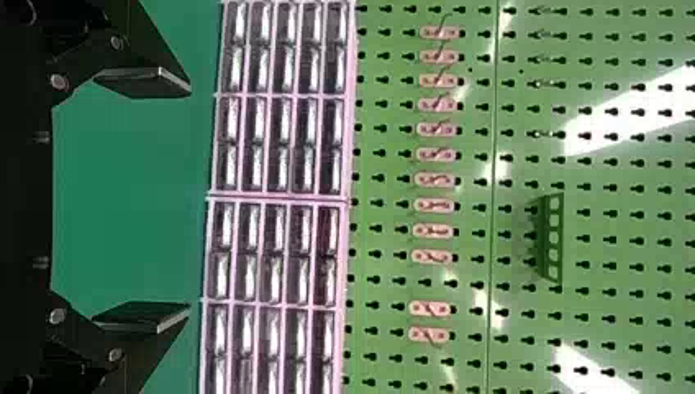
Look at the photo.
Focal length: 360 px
- is the spot at (x=158, y=142) behind the spot at (x=579, y=187) depth-wise
- No
- Would you say the spot at (x=363, y=96) or the spot at (x=299, y=206) is farther from the camera?
- The spot at (x=363, y=96)
- How far is the spot at (x=530, y=347) from where the picture was taken?
- 669 mm
- How far apart are the spot at (x=579, y=187) and the spot at (x=299, y=206) in real space, point to point?
- 542 mm
- Could you work out the distance between the spot at (x=387, y=120) and the spot at (x=530, y=347)?
- 516 mm
- Please report the distance between the lens and the spot at (x=387, y=120).
- 709 mm
- Give me the range from the camera to the spot at (x=625, y=56).
- 686 mm
